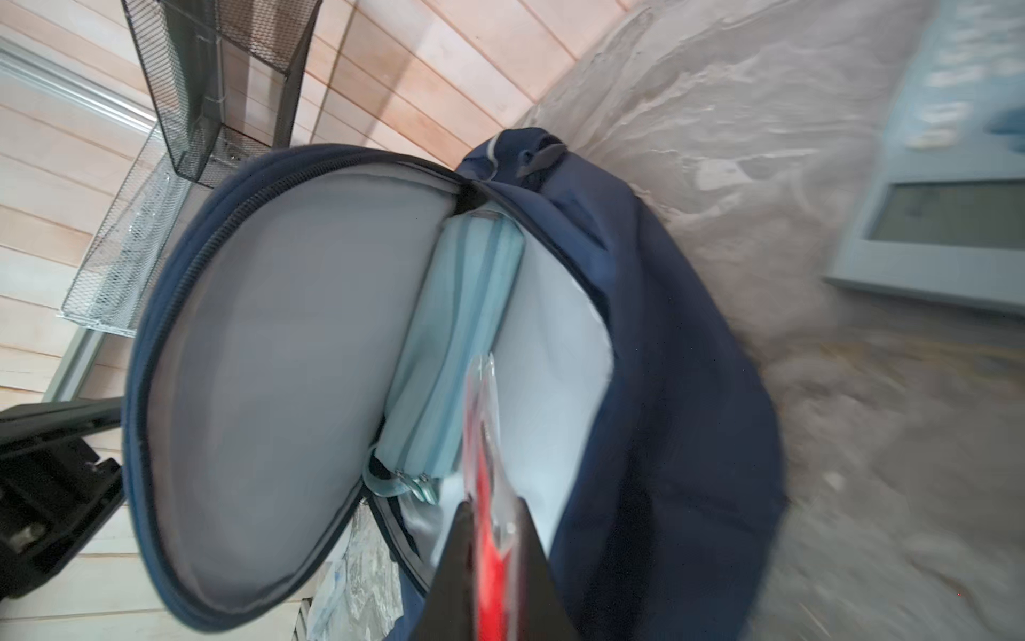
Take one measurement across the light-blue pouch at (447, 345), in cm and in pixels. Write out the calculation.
Actual size ~ 21.1 cm
Edge pixels: (400, 493), (491, 211)
Apparent size = sqrt((491 - 400)**2 + (493 - 211)**2) = 296 px
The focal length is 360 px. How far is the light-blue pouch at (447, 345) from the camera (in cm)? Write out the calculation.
Depth = focal length * actual size / apparent size = 360 * 21.1 / 296 = 25.7 cm
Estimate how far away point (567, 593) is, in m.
0.147
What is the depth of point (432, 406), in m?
0.264
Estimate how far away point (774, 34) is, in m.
0.216
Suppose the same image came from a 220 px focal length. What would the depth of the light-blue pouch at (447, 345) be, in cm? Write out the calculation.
Depth = focal length * actual size / apparent size = 220 * 21.1 / 296 = 15.7 cm
